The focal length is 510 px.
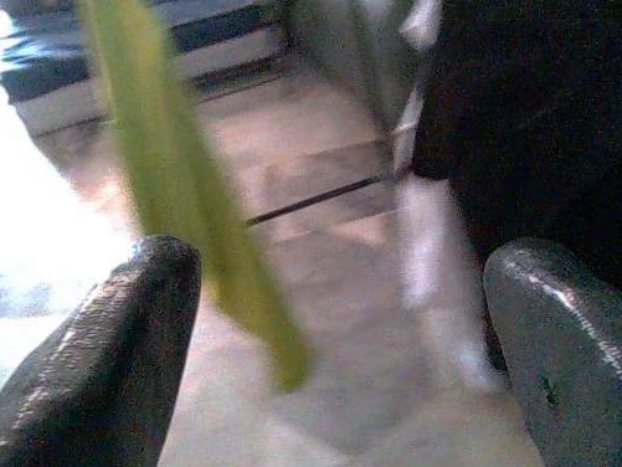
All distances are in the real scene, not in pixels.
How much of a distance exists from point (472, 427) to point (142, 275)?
0.859 meters

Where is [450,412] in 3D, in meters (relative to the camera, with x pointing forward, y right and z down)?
(0.840, 0.230, 0.297)

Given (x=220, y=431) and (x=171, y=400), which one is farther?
(x=220, y=431)

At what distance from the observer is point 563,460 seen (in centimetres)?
7.3

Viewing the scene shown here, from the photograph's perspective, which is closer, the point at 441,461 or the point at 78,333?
the point at 78,333

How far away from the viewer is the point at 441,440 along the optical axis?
81.5 cm

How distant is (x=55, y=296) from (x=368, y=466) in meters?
0.734

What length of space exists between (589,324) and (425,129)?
401 mm

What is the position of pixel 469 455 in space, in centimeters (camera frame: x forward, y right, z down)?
(80.0, 25.1, 35.1)

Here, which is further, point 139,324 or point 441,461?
point 441,461

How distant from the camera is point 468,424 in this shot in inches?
32.61

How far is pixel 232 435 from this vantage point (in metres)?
0.831

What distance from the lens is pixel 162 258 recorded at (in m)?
0.081

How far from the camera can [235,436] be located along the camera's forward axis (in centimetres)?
82.9

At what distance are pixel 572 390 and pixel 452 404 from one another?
0.846 m

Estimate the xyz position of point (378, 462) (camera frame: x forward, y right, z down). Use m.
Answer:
(0.796, 0.105, 0.360)

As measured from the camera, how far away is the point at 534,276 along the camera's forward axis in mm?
82

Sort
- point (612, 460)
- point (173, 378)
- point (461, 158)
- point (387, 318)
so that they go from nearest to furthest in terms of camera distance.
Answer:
point (612, 460), point (173, 378), point (461, 158), point (387, 318)

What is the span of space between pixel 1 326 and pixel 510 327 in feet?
3.812

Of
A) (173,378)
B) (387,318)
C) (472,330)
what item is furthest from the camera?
(387,318)

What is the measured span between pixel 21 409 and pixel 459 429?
869 mm

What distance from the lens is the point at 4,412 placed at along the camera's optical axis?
0.181ft

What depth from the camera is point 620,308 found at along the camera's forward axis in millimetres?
69
